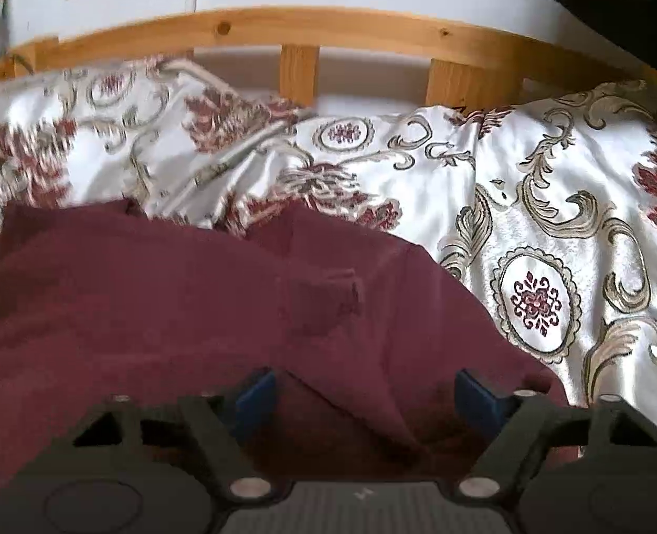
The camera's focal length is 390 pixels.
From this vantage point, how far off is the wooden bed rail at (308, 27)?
about 16.7 in
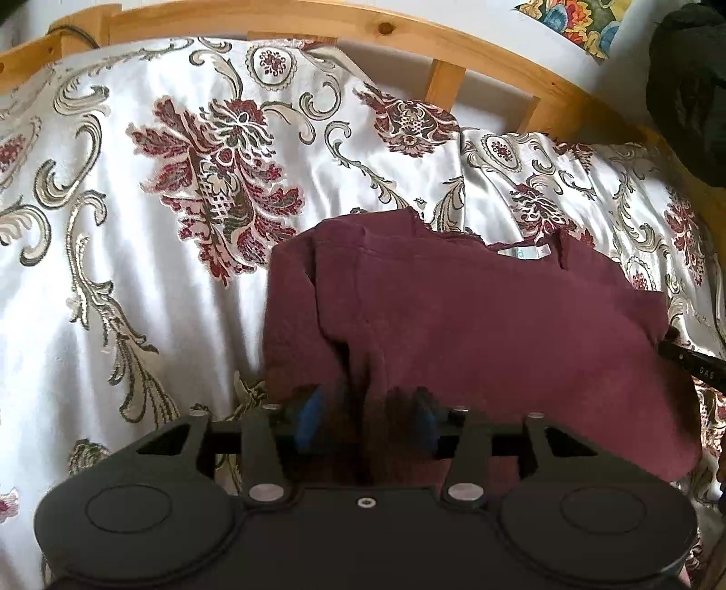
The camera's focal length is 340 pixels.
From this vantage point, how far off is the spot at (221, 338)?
about 6.7 in
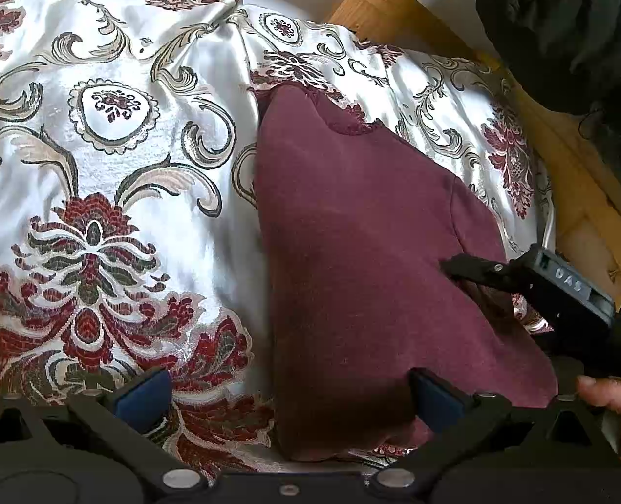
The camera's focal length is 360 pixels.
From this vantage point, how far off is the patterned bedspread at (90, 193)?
about 6.8 in
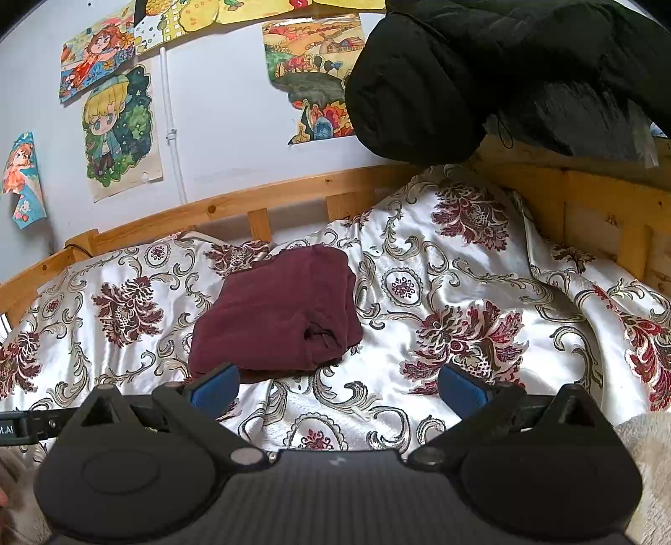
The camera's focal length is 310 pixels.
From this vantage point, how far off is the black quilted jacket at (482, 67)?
about 13.0 in
